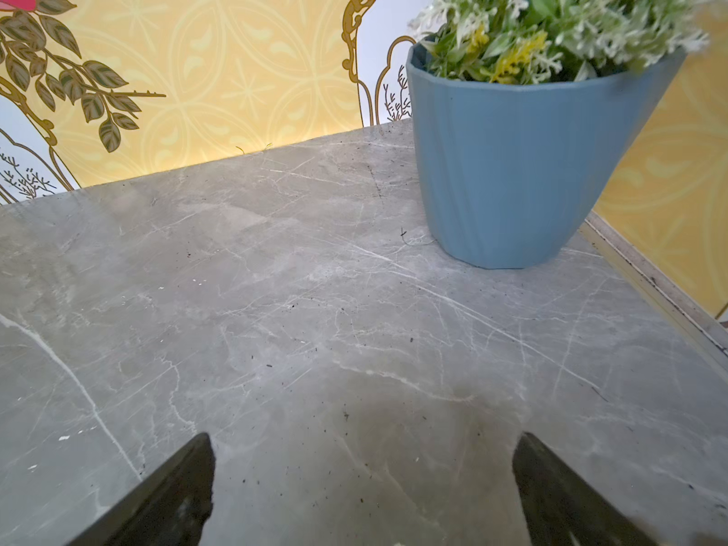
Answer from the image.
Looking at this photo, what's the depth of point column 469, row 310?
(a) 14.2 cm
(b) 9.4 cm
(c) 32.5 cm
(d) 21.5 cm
d
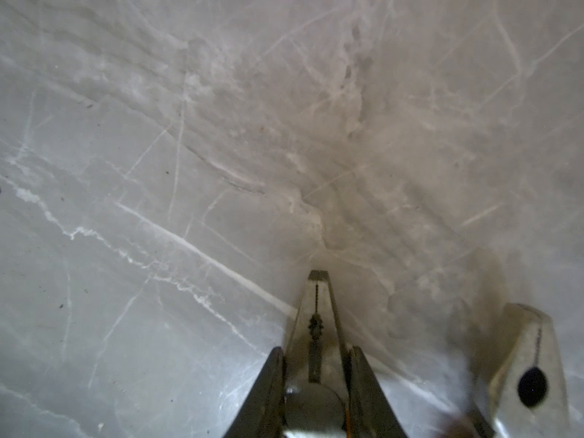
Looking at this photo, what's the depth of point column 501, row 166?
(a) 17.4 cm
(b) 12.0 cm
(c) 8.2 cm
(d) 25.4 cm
c
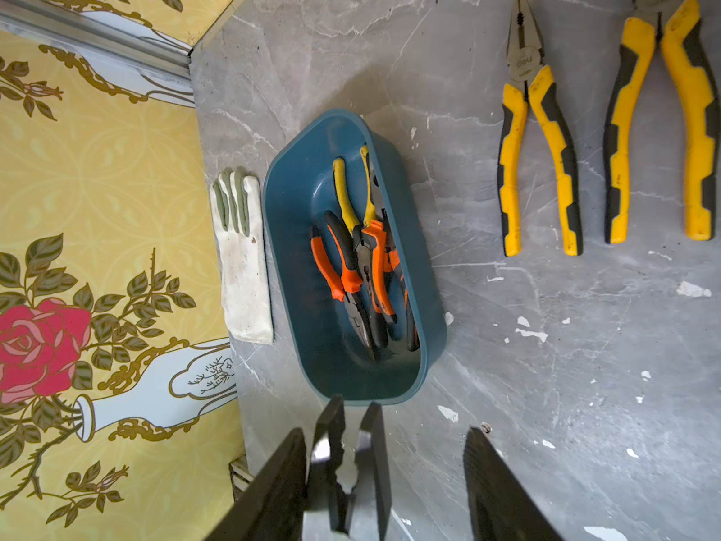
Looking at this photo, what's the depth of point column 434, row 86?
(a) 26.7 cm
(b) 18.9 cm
a
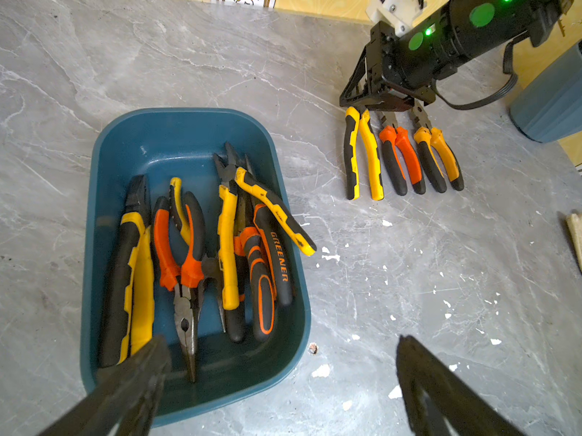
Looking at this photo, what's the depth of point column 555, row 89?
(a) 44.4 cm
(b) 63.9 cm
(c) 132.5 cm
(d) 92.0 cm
a
